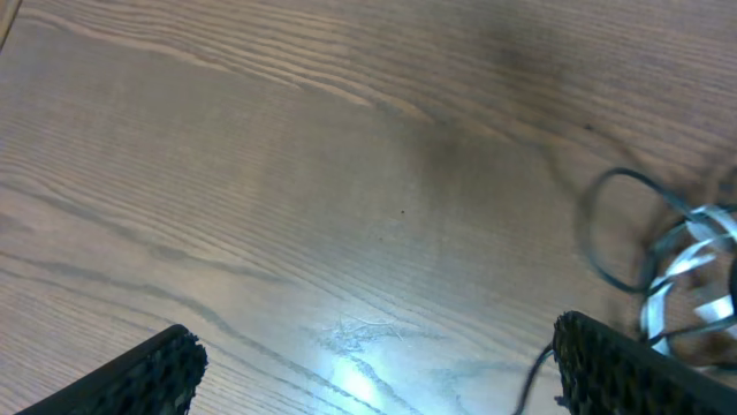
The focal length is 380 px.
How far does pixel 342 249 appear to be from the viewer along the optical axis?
34.5 centimetres

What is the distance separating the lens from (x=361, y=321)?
33.4 centimetres

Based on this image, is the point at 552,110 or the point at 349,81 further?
the point at 349,81

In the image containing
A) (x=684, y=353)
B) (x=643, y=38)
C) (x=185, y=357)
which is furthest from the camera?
(x=643, y=38)

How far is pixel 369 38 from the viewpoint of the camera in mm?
369

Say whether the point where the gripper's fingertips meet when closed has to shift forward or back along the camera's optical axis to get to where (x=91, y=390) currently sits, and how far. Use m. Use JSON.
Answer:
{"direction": "back", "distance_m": 0.032}

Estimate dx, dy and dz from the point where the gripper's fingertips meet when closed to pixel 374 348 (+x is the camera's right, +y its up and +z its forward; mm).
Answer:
(4, -90, 234)

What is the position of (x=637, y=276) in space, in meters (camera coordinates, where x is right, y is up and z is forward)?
(0.220, -0.056, 0.306)

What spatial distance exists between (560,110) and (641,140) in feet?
0.236

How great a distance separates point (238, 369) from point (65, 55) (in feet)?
1.321

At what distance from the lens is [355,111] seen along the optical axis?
1.185 ft

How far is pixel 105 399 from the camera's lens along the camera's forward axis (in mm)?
65

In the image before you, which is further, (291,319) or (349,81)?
(349,81)

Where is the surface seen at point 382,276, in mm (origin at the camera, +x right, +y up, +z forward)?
(11, -61, 337)

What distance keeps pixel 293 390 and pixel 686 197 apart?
1.235ft

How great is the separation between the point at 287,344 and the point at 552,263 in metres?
0.245

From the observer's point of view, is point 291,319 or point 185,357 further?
point 291,319

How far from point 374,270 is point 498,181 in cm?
13.6

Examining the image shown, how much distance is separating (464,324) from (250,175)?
244 millimetres

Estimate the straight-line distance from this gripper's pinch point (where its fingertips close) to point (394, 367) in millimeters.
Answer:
253

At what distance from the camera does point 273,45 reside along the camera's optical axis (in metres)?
0.384

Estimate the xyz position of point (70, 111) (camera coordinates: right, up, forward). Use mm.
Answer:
(-334, 108, 411)

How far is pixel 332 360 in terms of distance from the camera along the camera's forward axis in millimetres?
333

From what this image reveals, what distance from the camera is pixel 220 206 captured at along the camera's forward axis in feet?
1.210

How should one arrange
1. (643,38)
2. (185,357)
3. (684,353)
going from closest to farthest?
(185,357)
(684,353)
(643,38)

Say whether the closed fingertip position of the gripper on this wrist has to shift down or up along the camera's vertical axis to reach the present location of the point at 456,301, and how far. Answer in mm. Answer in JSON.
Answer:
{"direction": "down", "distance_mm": 47}

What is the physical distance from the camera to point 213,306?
1.170 feet
